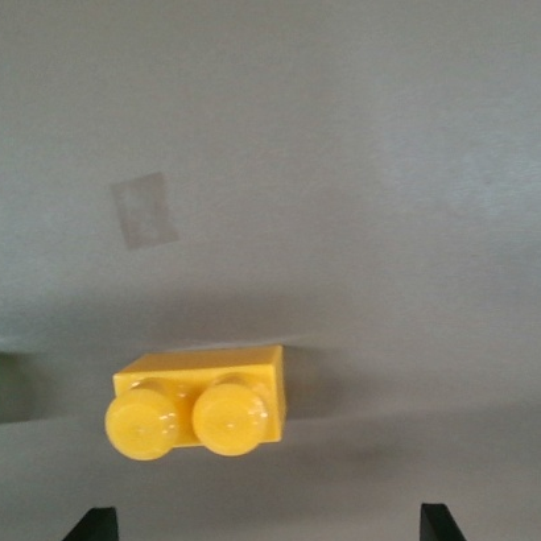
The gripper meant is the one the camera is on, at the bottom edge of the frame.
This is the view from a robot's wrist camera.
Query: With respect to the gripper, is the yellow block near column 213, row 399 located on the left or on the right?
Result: left
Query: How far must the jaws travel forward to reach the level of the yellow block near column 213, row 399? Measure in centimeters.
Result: 1.6cm
